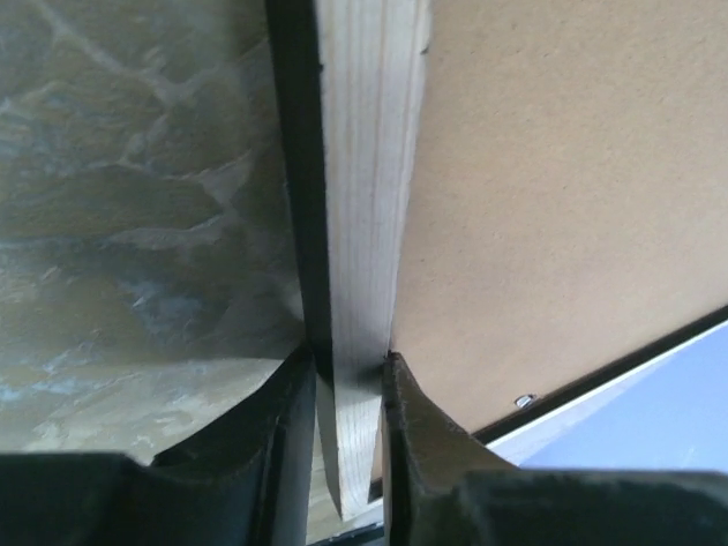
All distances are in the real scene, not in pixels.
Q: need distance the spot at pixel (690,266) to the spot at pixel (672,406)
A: In the real scene, the spot at pixel (690,266) and the spot at pixel (672,406) are separated by 395 mm, point to point.
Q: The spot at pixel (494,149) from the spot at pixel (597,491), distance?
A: In the real scene, the spot at pixel (494,149) and the spot at pixel (597,491) are separated by 92 mm, point to point.
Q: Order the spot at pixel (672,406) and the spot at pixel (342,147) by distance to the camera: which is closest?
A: Between the spot at pixel (672,406) and the spot at pixel (342,147), the one more in the foreground is the spot at pixel (342,147).
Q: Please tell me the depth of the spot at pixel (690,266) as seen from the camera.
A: In camera coordinates, the spot at pixel (690,266) has a depth of 236 mm.
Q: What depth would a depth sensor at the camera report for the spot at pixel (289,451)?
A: The spot at pixel (289,451) sits 82 mm from the camera.
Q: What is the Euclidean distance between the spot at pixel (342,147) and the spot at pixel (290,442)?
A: The actual distance between the spot at pixel (342,147) and the spot at pixel (290,442) is close to 50 mm.
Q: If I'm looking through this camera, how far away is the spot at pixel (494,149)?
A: Relative to the camera, the spot at pixel (494,149) sits at a depth of 112 mm.
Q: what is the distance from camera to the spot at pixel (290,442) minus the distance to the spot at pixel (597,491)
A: Relative to the spot at pixel (597,491), the spot at pixel (290,442) is further back by 52 mm.
